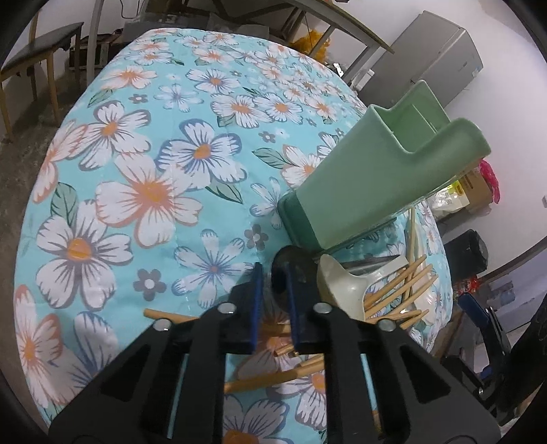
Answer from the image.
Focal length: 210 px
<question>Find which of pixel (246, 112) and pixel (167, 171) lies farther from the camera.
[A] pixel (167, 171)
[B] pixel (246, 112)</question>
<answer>B</answer>
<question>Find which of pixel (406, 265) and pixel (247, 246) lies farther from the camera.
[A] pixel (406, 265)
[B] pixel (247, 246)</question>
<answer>A</answer>
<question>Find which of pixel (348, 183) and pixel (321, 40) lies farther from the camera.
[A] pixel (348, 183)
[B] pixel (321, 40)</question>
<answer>B</answer>
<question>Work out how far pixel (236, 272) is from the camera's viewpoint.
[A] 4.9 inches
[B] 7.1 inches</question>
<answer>A</answer>
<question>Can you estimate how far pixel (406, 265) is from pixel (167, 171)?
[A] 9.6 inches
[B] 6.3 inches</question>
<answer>A</answer>
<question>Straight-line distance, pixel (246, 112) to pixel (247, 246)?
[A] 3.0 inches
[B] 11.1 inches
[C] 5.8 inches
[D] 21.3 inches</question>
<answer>C</answer>
